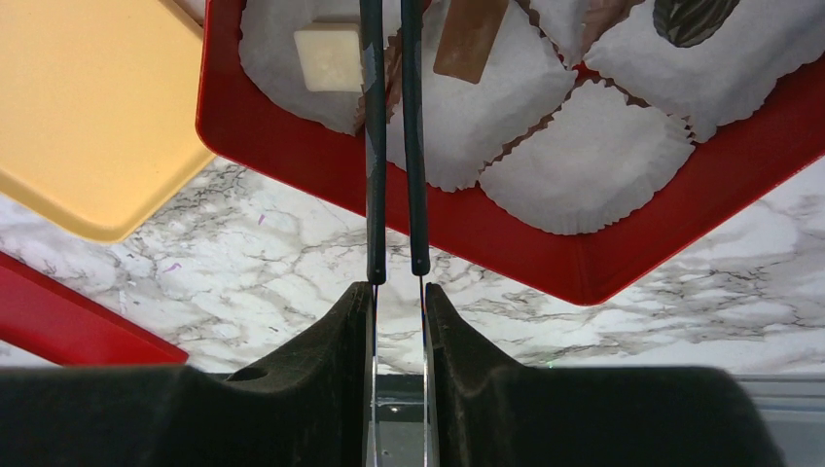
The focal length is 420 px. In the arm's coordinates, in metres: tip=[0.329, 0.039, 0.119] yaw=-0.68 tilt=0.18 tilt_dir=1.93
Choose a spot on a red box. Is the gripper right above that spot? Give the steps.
Red box: pixel (584, 264)
Spot straight below the gripper: (434, 140)
Error right in the image ~ 0.085 m
Error up in the image ~ -0.052 m
Image right, in the arm's axes = (cos(yaw), sin(yaw)) = (cos(-0.68), sin(-0.68)) = (0.778, -0.629)
Image up, in the arm's axes = (-sin(yaw), cos(yaw)) = (0.629, 0.778)
Move = error right * image right + error up * image up = 0.085 * (0.778, -0.629) + (-0.052) * (0.629, 0.778) = (0.033, -0.094) m
New position = tip + move = (0.329, 0.039) + (0.033, -0.094) = (0.362, -0.055) m
Distance to move = sqrt(0.033**2 + (-0.094)**2) = 0.100 m
Lined up (within 0.02 m)? 0.100 >= 0.02, so no
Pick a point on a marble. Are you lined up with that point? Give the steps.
Marble: pixel (293, 253)
Spot straight below the gripper: (434, 140)
Error right in the image ~ -0.106 m
Error up in the image ~ -0.113 m
Image right, in the arm's axes = (cos(yaw), sin(yaw)) = (cos(-0.68), sin(-0.68)) = (0.778, -0.629)
Image up, in the arm's axes = (-sin(yaw), cos(yaw)) = (0.629, 0.778)
Move = error right * image right + error up * image up = -0.106 * (0.778, -0.629) + (-0.113) * (0.629, 0.778) = (-0.154, -0.021) m
New position = tip + move = (0.329, 0.039) + (-0.154, -0.021) = (0.175, 0.018) m
Distance to move = sqrt((-0.154)**2 + (-0.021)**2) = 0.155 m
Lined up (within 0.02 m)? 0.155 >= 0.02, so no
